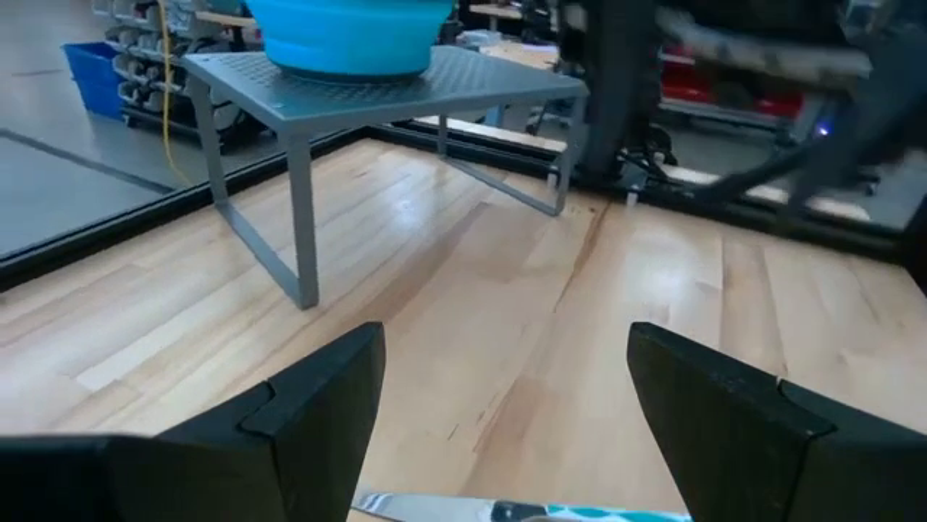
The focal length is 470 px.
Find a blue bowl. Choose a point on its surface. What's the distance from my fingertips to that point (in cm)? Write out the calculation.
Where the fingertips would meet: at (510, 347), depth: about 11.0 cm
Blue bowl: at (352, 41), depth: about 34.4 cm
Ahead = object depth - fingertip depth = 34.4 - 11.0 = 23.4 cm
Right of the fingertips: about -9.4 cm
Down from the fingertips: about -18.4 cm
Total distance = sqrt(ahead^2 + right^2 + down^2) = sqrt(23.4^2 + (-9.4)^2 + (-18.4)^2) = 31.2 cm
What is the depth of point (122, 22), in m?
2.720
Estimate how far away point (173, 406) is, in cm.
28.9
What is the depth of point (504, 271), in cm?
45.2
